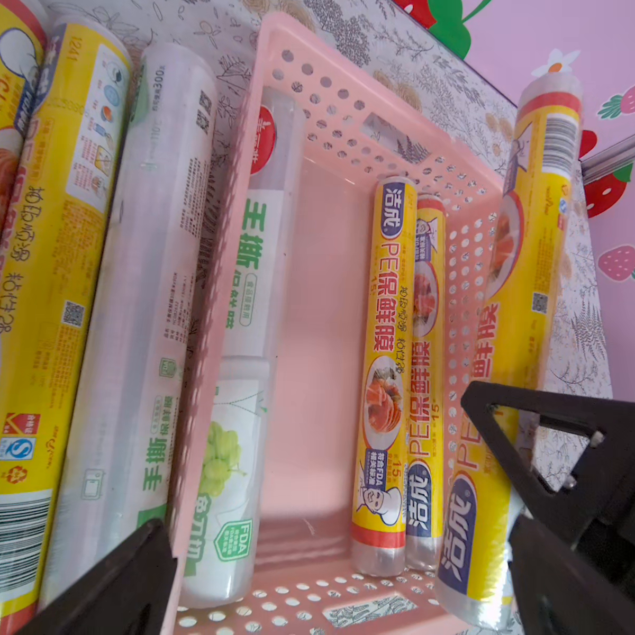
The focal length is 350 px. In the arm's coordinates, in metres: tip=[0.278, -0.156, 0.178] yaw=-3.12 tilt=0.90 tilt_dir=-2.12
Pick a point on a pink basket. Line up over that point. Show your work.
Pink basket: at (307, 585)
Going straight down, the gripper lands at: (223, 479)
Offset right in the image ≈ 0.067 m
Offset up in the image ≈ -0.068 m
Image right, in the arm's axes = (cos(yaw), sin(yaw)) = (cos(-3.12), sin(-3.12)) = (-1.000, -0.022)
Image up, in the arm's axes = (-sin(yaw), cos(yaw)) = (0.022, -1.000)
Move = offset right * image right + offset up * image up = 0.067 * (-1.000, -0.022) + (-0.068) * (0.022, -1.000) = (-0.068, 0.067) m
Goal = tip + move = (0.278, -0.156) + (-0.068, 0.067) = (0.210, -0.089) m
Distance to move = sqrt((-0.068)^2 + 0.067^2) = 0.095 m
Lined up to begin with (within 0.02 m)? 0.095 >= 0.02, so no
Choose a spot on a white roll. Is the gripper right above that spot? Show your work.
White roll: at (113, 490)
Going straight down, the gripper lands at: (223, 479)
Offset right in the image ≈ -0.049 m
Offset up in the image ≈ -0.001 m
Image right, in the arm's axes = (cos(yaw), sin(yaw)) = (cos(-3.12), sin(-3.12)) = (-1.000, -0.022)
Image up, in the arm's axes = (-sin(yaw), cos(yaw)) = (0.022, -1.000)
Move = offset right * image right + offset up * image up = -0.049 * (-1.000, -0.022) + (-0.001) * (0.022, -1.000) = (0.049, 0.002) m
Goal = tip + move = (0.278, -0.156) + (0.049, 0.002) = (0.327, -0.154) m
Distance to move = sqrt(0.049^2 + 0.002^2) = 0.049 m
Lined up (within 0.02 m)? 0.049 >= 0.02, so no
